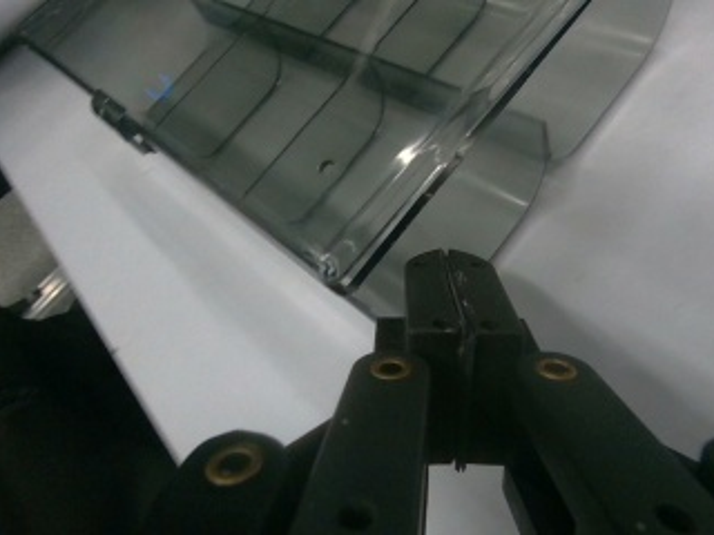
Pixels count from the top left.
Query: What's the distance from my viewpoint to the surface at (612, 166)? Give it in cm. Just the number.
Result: 12.7
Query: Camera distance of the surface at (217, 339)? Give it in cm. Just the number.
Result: 15.9
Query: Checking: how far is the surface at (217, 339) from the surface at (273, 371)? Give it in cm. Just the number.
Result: 2.5
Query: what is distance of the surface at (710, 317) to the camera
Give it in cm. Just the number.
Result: 10.2
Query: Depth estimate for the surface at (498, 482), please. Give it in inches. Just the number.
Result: 4.3
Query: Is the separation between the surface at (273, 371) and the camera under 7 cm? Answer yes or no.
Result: no
